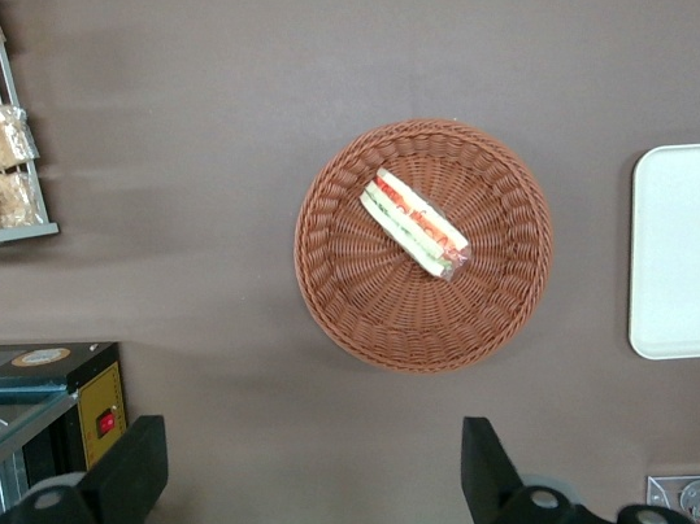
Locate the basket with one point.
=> (378, 322)
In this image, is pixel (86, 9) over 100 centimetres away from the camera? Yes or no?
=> No.
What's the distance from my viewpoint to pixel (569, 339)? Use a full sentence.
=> From the viewpoint of this photo, pixel (569, 339) is 63.9 centimetres away.
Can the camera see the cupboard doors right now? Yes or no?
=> No.
